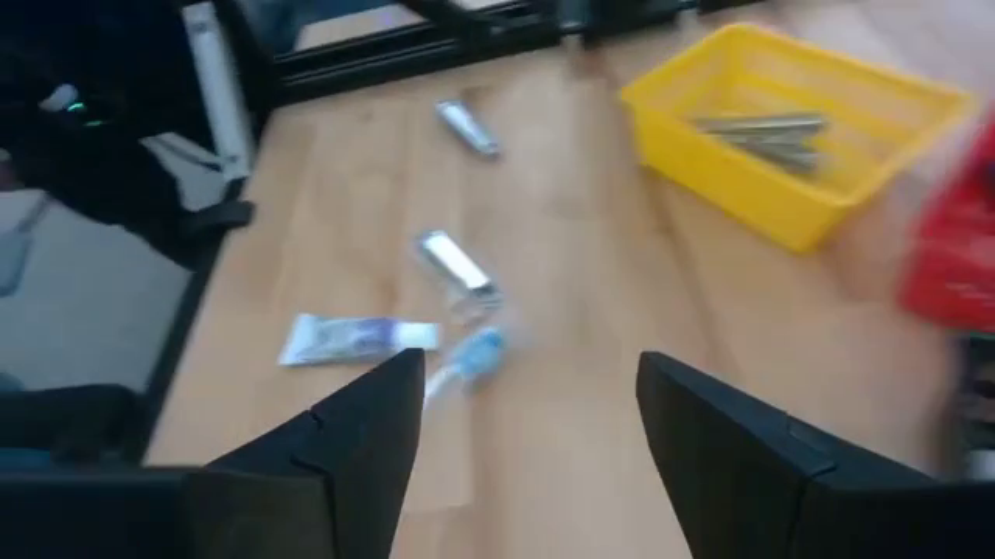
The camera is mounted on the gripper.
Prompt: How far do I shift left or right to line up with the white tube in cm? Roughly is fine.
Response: Left 9 centimeters.

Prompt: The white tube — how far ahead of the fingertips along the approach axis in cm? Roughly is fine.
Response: About 17 centimeters.

